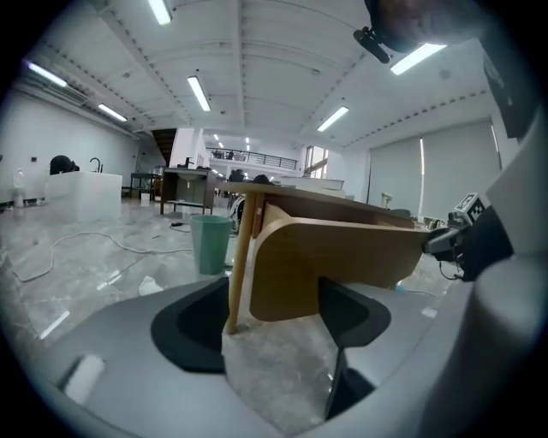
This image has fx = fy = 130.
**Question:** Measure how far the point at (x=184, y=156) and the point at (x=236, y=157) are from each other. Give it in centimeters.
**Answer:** Approx. 322.6 centimeters

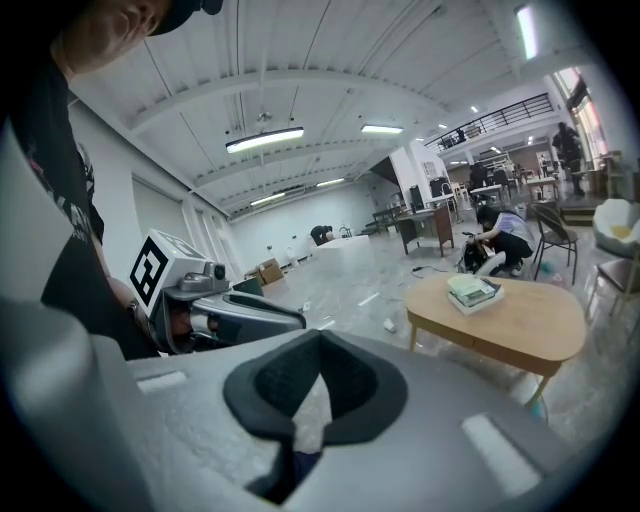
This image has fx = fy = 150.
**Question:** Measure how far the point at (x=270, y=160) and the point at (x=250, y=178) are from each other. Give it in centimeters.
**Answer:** Approx. 103.1 centimeters

